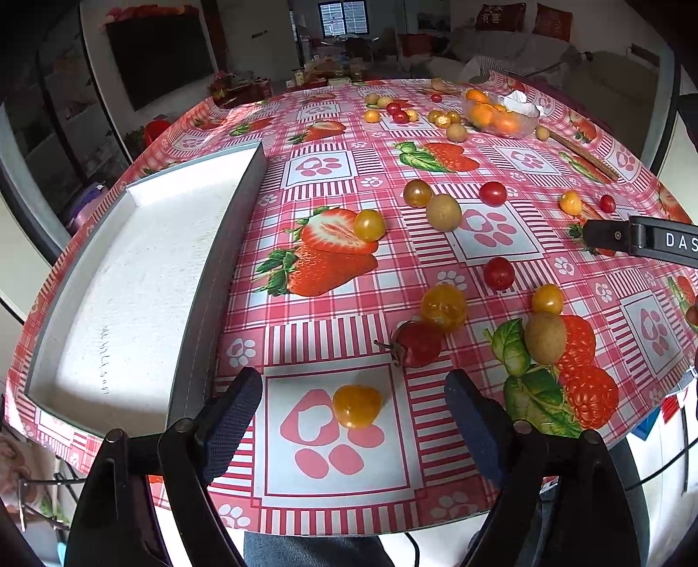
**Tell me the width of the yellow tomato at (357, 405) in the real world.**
I'd say 2.1 cm.

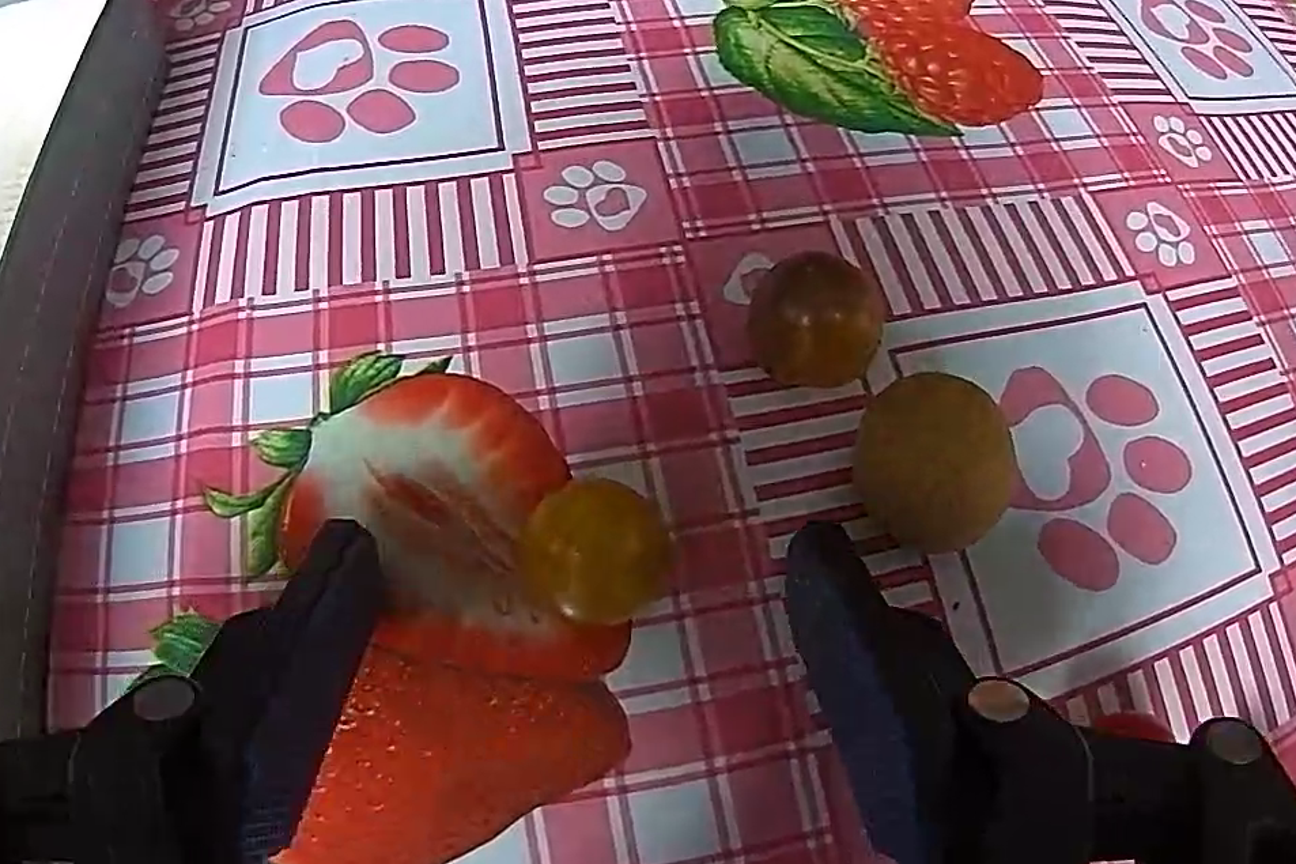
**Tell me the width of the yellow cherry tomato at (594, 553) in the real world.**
I'd say 2.2 cm.

